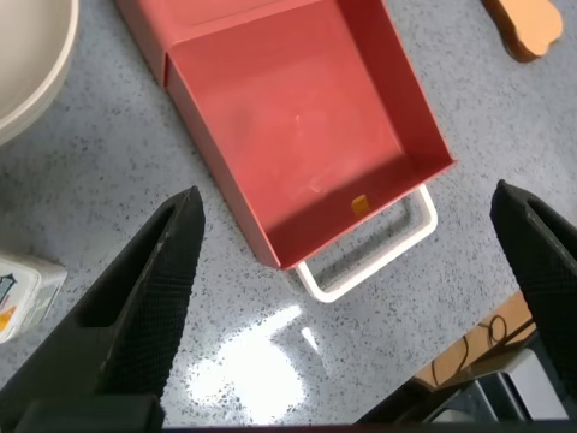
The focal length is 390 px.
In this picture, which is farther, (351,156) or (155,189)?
(351,156)

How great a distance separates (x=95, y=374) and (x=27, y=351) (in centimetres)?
27.5

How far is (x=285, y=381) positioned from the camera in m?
0.341

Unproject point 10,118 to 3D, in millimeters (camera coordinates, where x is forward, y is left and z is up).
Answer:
(207, 141, 50)

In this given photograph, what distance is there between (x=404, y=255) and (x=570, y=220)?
0.269 m

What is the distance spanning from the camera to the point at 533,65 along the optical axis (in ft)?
1.587

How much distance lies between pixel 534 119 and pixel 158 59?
1.483 ft

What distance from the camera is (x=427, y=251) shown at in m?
0.402

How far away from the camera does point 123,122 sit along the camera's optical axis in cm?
31.8

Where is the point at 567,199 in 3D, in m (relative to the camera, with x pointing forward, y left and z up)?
(0.484, -0.370, 0.023)

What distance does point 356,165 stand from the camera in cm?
38.3

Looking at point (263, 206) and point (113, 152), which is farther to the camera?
point (263, 206)

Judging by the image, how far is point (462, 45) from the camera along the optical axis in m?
0.445

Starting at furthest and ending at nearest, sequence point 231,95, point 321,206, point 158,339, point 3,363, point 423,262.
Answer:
point 423,262 > point 321,206 > point 231,95 > point 3,363 > point 158,339

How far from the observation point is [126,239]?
31.1cm

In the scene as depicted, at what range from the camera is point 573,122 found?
501 millimetres

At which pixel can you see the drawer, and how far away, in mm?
[301,119], 366 mm

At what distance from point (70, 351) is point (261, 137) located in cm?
29.9
